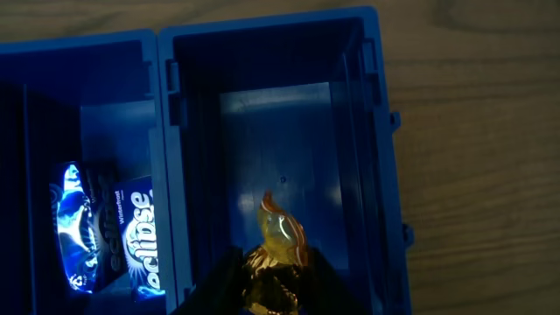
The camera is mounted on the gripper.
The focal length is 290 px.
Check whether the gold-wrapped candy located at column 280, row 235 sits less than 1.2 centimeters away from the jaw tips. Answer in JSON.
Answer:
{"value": false}
